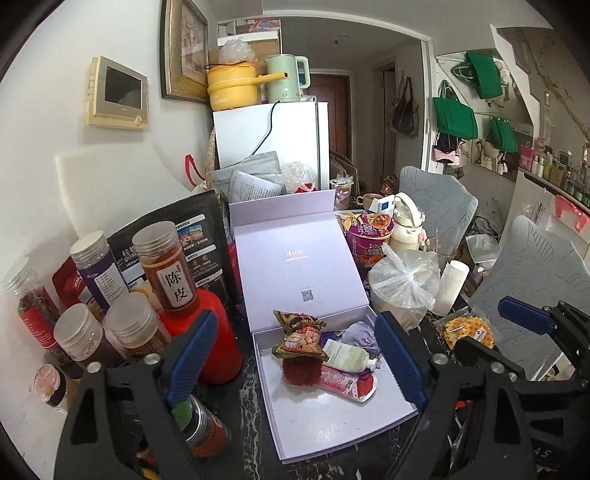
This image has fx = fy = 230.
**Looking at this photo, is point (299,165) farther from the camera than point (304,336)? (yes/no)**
Yes

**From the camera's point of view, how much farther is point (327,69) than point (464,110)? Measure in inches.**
61.9 inches

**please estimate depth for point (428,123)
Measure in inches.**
57.1 inches

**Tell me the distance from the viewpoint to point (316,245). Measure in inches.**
17.9 inches

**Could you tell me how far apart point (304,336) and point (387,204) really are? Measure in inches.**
23.1 inches

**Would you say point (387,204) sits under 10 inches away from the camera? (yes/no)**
No

